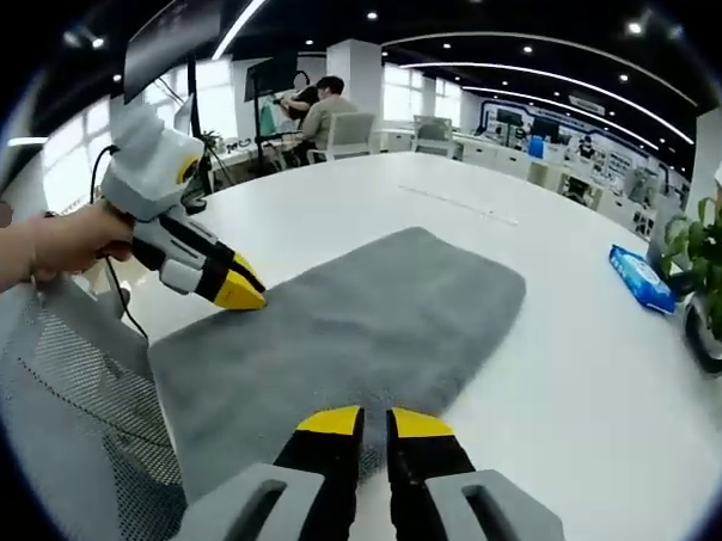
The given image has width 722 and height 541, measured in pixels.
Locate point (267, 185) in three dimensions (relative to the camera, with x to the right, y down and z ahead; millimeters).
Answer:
(-270, -247, 663)

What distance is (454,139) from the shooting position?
2.458m

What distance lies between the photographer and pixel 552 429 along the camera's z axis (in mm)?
116

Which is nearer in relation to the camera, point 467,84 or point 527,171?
point 527,171

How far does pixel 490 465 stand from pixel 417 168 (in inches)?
33.98

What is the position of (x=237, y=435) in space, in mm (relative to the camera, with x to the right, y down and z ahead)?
(-78, 99, 116)

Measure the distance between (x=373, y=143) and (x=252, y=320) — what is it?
6.955ft

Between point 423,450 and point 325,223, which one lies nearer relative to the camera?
point 423,450

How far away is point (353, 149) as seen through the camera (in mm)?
1876

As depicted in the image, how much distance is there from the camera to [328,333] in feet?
0.622

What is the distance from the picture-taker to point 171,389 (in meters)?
0.137

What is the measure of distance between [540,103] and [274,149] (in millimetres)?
6421

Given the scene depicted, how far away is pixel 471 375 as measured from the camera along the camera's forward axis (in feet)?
0.536

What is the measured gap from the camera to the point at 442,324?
0.195 m

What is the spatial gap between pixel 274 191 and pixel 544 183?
11.198 ft

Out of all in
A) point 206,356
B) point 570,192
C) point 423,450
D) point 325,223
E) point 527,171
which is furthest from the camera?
point 570,192

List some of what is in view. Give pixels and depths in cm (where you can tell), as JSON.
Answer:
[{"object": "grey towel", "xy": [360, 306], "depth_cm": 21.5}, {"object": "white table", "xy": [575, 379], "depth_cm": 14.6}, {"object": "potted plant", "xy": [719, 258]}, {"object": "blue packet", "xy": [641, 277]}]

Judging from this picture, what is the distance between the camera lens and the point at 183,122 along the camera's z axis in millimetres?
564
